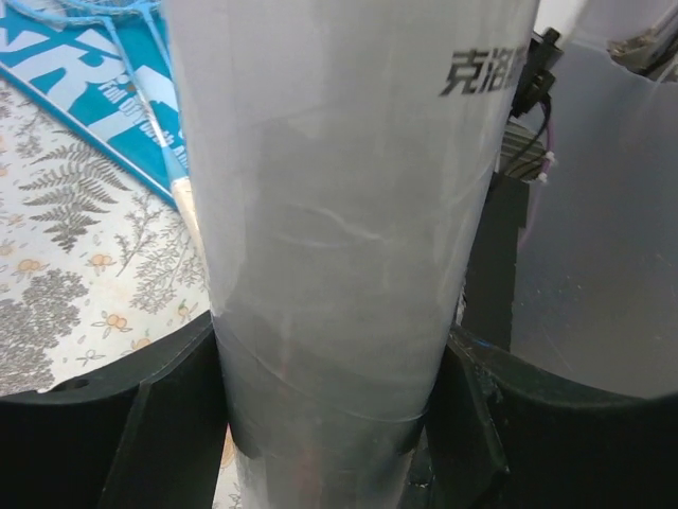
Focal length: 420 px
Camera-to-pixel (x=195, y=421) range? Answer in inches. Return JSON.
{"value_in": 3.8}
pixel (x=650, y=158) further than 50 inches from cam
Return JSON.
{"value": false}
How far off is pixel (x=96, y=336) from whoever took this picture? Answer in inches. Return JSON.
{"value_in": 13.7}
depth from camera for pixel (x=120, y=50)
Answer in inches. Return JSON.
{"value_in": 18.0}
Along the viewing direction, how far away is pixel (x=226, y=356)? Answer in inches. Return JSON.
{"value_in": 4.0}
